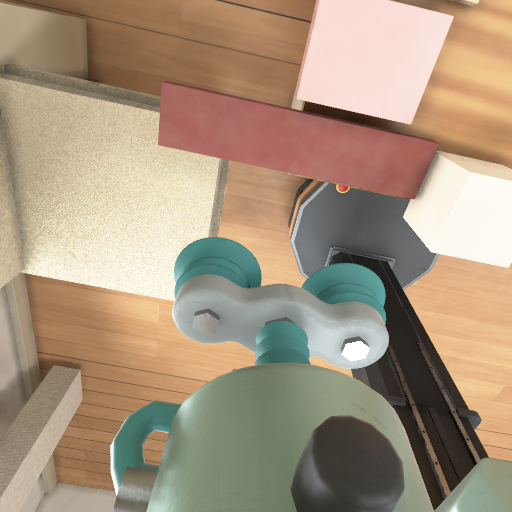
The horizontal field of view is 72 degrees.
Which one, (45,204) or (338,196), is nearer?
(45,204)

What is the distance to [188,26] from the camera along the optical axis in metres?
1.194

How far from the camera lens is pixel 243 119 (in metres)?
0.570

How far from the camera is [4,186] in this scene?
92.3 centimetres

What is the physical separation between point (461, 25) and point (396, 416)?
0.646 meters

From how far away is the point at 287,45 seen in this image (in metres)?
1.208

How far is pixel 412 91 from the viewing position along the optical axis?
510 millimetres

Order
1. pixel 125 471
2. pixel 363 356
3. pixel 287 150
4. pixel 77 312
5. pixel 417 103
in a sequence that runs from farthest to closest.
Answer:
pixel 77 312
pixel 287 150
pixel 417 103
pixel 363 356
pixel 125 471

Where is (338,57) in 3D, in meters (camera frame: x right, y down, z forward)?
(0.116, -0.280, 0.494)

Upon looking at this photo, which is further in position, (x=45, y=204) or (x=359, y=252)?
(x=359, y=252)

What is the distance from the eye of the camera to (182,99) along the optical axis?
0.560 metres

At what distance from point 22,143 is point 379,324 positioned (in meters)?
1.057

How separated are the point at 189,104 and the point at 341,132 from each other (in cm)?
25.0

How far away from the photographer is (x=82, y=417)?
228.1 centimetres

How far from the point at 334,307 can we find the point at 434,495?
658 millimetres

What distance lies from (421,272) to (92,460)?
2582 mm

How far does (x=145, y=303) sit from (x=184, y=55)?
3.758 feet

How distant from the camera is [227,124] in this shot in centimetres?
57.5

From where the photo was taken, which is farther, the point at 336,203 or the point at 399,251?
the point at 399,251

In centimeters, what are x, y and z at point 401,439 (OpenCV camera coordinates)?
(2.6, 3.3, 6.3)

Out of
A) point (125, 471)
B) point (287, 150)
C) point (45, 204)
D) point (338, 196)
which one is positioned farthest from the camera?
point (338, 196)

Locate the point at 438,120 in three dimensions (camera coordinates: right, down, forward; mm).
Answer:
(304, -226, 583)

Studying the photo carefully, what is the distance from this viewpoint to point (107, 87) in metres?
0.886
